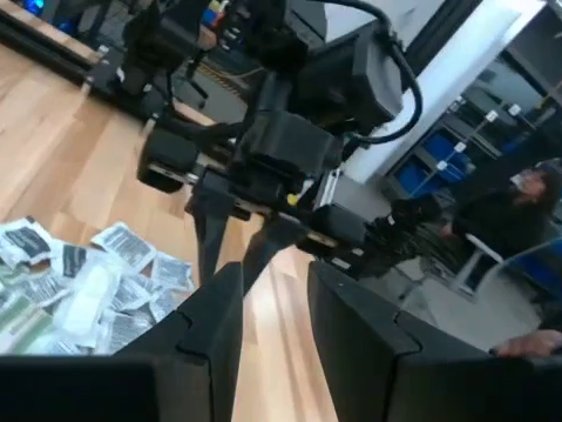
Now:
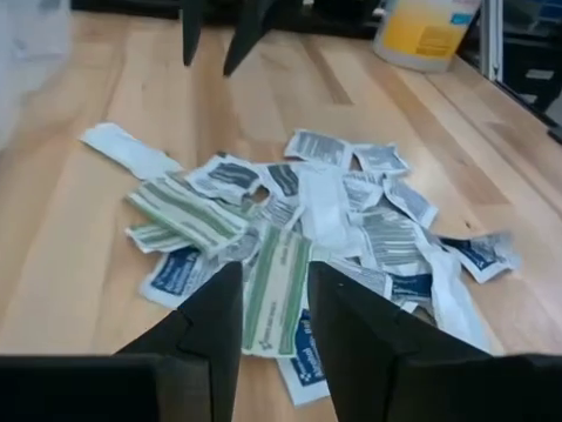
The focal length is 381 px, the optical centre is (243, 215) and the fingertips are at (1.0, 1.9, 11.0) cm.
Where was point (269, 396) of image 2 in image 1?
out of view
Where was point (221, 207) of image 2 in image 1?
out of view
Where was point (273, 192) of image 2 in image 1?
[53, 268]
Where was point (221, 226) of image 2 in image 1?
out of view
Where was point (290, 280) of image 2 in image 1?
[9, 349]
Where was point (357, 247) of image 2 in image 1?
[93, 339]
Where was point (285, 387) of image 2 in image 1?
out of view
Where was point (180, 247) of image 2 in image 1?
out of view
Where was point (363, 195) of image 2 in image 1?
[131, 298]
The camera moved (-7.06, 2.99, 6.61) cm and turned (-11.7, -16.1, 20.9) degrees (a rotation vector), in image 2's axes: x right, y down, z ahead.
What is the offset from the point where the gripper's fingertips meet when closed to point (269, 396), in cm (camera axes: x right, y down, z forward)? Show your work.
In image 1: out of view, so can't triangulate
Estimated depth ≈ 17.3 cm
Right of the camera = (x − centre x) × depth ÷ focal length = (269 − 243) × 17.3 ÷ 381 = 1.2 cm
Down from the camera = (y − centre y) × depth ÷ focal length = (396 − 215) × 17.3 ÷ 381 = 8.2 cm
From the fingertips = (right, down, depth) − fingertips = (1.2, 8.2, 17.3) − (1.0, 1.9, 11.0) = (0.2, 6.3, 6.3) cm
Between the fingers? no
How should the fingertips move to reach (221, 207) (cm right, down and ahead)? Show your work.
In image 1: out of view, so can't triangulate
Estimated depth ≈ 24.3 cm
Right of the camera = (x − centre x) × depth ÷ focal length = (221 − 243) × 24.3 ÷ 381 = -1.4 cm
Down from the camera = (y − centre y) × depth ÷ focal length = (207 − 215) × 24.3 ÷ 381 = -0.5 cm
From the fingertips = (right, down, depth) − fingertips = (-1.4, -0.5, 24.3) − (1.0, 1.9, 11.0) = (-2.4, -2.4, 13.3) cm
Between the fingers? no
